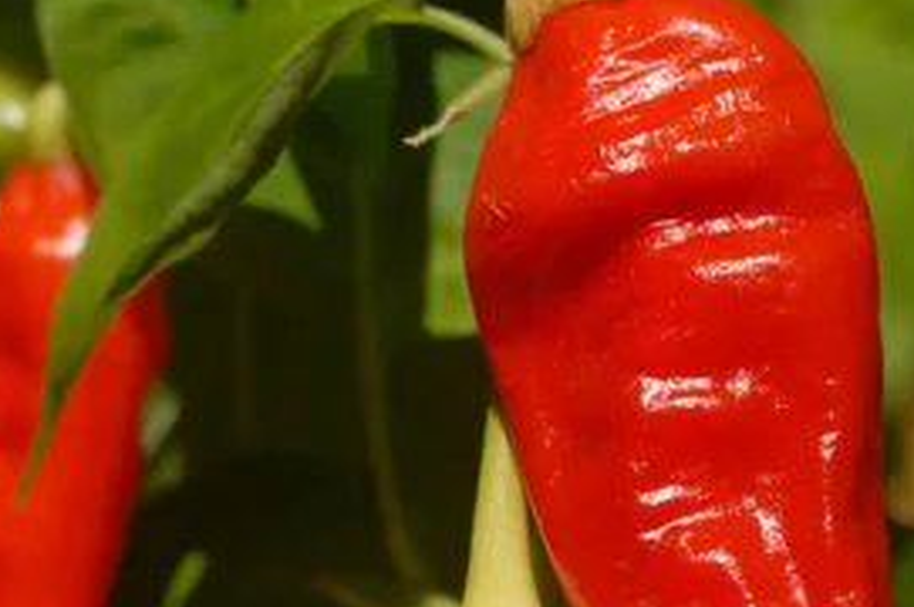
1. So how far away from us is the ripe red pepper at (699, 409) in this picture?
23.4 cm
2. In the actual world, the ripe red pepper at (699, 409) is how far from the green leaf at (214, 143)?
3.2 cm
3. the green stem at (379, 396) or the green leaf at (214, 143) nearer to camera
the green leaf
